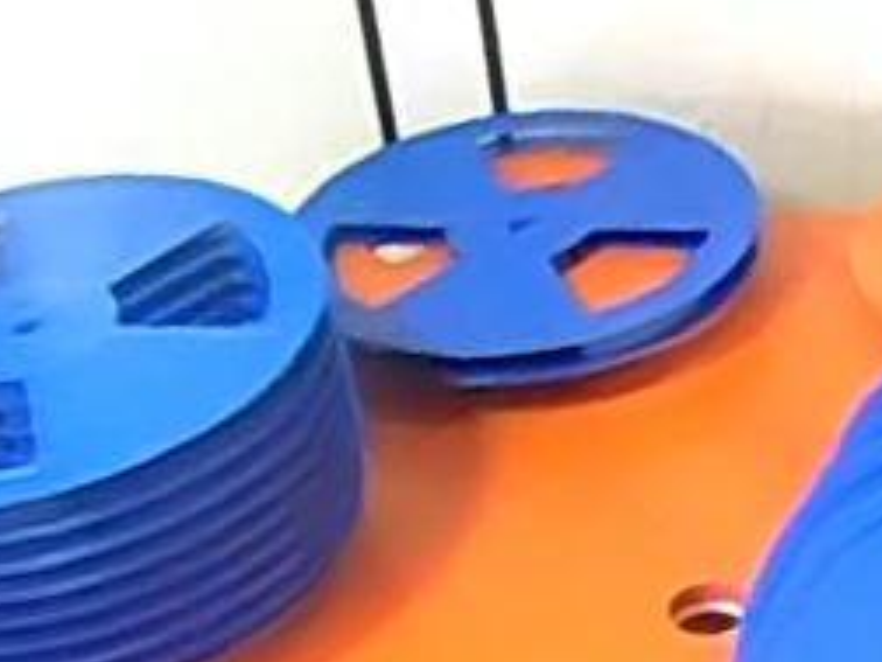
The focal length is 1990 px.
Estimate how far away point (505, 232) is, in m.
1.329
